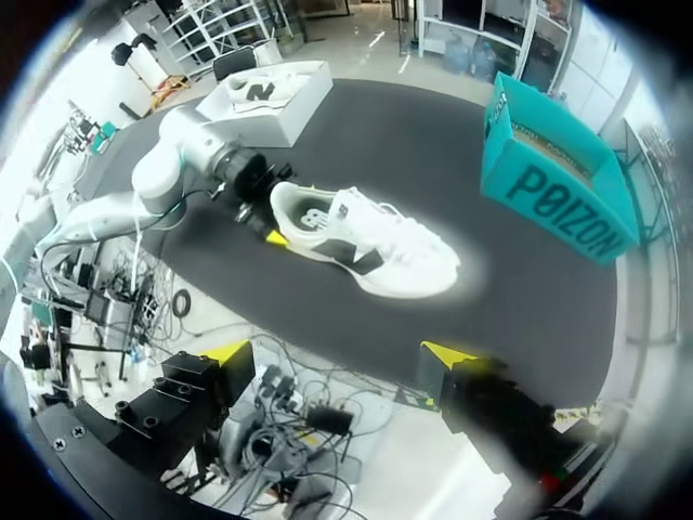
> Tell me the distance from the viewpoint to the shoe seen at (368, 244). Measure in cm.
I'd say 28 cm.
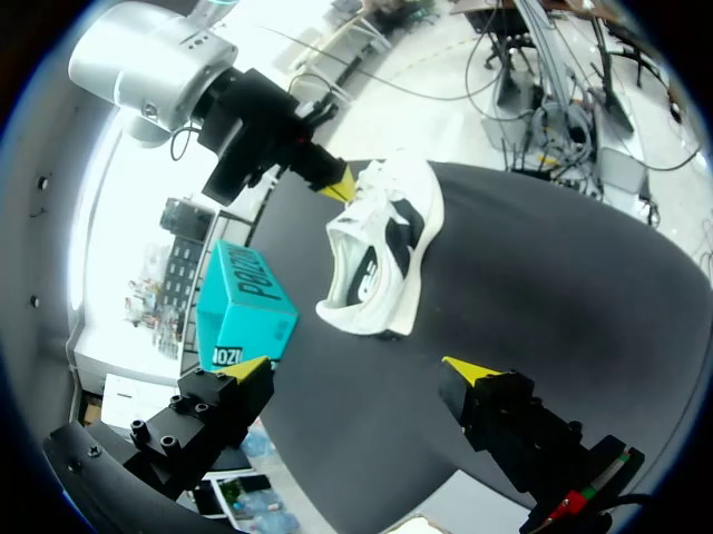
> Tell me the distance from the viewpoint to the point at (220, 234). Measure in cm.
I'd say 265 cm.
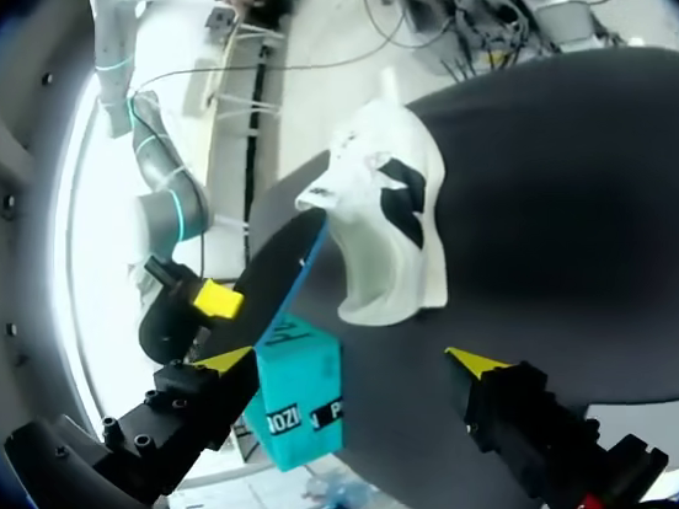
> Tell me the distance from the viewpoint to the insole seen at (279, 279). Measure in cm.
I'd say 17 cm.
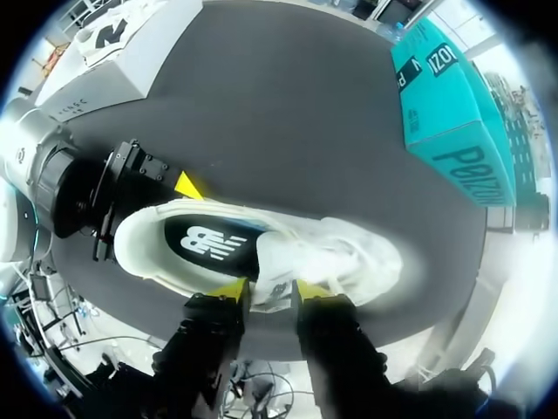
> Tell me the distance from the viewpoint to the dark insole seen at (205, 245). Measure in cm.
I'd say 16 cm.
